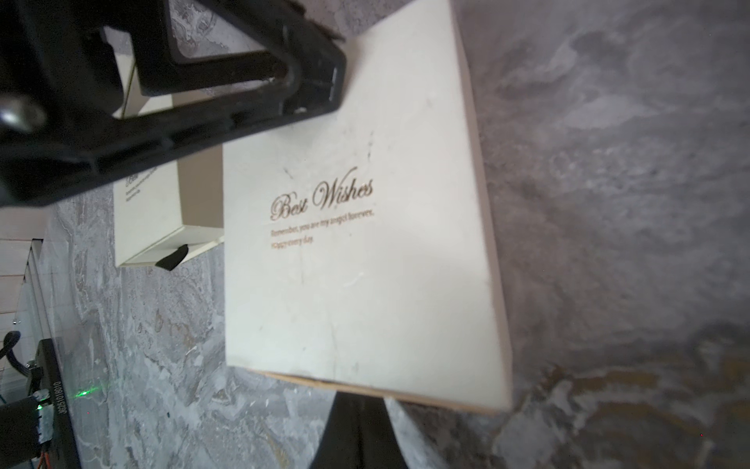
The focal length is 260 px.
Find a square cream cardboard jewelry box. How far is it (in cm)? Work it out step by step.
Position in the image: (366, 263)
Opposite edges: (360, 35), (369, 395)
Size in the image = sqrt((369 - 360)**2 + (395 - 35)**2) = 360 px
Physical size ~ 9.8 cm
Distance from the camera = focal length * physical size / size in the image = 260 * 9.8 / 360 = 7.1 cm
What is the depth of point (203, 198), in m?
0.137
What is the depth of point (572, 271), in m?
0.075
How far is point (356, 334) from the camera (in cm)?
7.4
